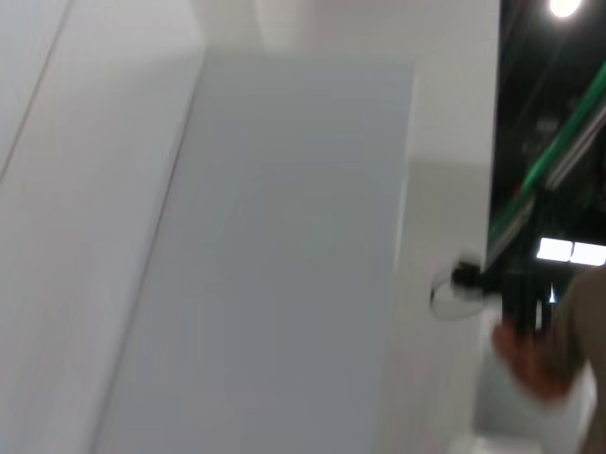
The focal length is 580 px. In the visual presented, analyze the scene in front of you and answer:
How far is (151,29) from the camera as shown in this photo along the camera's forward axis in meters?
0.934

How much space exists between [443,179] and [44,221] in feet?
5.366

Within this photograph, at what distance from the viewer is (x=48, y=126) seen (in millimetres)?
680

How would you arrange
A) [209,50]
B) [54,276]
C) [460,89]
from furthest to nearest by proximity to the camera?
[460,89]
[209,50]
[54,276]

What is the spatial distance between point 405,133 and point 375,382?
439 millimetres

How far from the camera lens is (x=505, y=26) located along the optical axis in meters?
3.596

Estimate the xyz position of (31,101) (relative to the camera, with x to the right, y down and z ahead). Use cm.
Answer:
(-29.5, -14.3, 64.8)

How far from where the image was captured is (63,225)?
718mm

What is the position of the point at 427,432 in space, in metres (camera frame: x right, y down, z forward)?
(0.401, 0.624, 1.784)

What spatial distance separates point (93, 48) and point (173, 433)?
21.51 inches

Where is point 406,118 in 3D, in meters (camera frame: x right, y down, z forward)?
(0.197, -0.200, 1.035)

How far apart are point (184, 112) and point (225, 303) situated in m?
0.386

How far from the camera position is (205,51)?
3.863 feet

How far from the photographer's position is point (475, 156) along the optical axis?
209.6 cm

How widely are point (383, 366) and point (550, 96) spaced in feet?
12.099

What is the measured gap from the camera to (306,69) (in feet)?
3.658

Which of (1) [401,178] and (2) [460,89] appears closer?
(1) [401,178]

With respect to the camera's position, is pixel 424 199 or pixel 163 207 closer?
pixel 163 207

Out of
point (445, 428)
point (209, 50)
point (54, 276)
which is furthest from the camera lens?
point (445, 428)

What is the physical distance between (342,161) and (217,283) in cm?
30.4

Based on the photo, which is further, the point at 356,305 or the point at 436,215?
the point at 436,215

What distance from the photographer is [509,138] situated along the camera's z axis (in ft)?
14.630

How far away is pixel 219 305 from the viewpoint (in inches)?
36.04
